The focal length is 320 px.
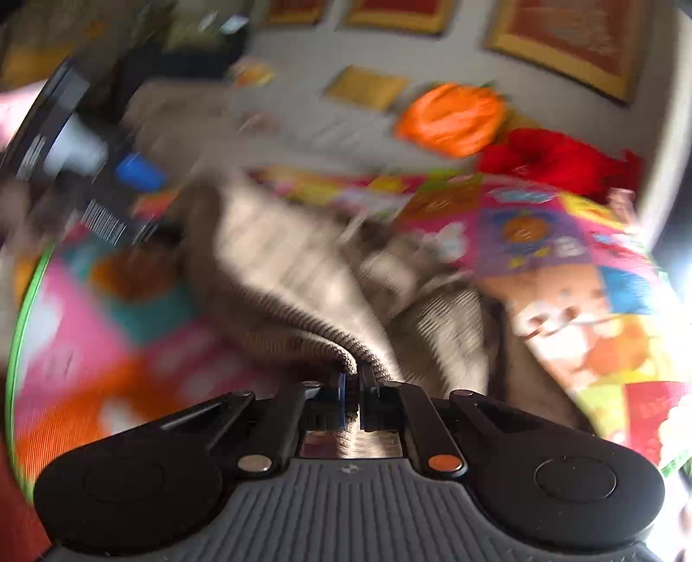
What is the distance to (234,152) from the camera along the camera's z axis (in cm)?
106.9

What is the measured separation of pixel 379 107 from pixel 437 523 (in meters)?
1.615

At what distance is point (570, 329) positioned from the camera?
1.027ft

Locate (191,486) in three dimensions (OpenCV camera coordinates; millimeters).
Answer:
(-29, 35, 46)

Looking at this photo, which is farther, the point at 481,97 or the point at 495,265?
the point at 481,97

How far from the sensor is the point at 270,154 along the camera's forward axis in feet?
3.657

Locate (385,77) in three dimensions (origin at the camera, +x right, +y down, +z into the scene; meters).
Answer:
(0.180, -1.088, 1.347)

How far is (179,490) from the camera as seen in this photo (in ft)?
0.144

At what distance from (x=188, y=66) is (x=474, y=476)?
2.604m

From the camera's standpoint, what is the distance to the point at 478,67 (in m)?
1.105

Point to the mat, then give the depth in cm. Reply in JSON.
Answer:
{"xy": [562, 241], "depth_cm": 41.9}

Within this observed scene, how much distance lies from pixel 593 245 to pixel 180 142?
1517 mm

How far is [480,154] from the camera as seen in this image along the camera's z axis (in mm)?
1024

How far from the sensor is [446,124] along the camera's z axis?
108.7cm

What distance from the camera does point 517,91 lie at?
103.9cm

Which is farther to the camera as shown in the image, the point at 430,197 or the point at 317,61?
the point at 317,61

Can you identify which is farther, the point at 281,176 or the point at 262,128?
the point at 262,128

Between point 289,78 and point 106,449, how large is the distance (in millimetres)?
2254
